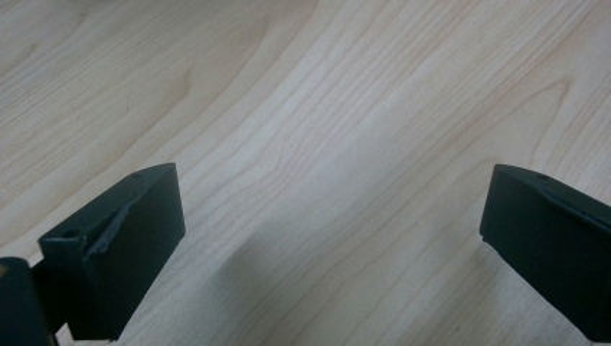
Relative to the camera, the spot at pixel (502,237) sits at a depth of 3 inches.
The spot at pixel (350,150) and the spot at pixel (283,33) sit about 3 inches from each other.
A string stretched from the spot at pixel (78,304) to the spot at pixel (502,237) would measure 4 inches.
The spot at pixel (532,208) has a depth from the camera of 3 inches.
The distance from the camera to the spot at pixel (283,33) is 7 inches.
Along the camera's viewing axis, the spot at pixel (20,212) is 6 inches out.
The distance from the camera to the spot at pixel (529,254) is 3 inches.
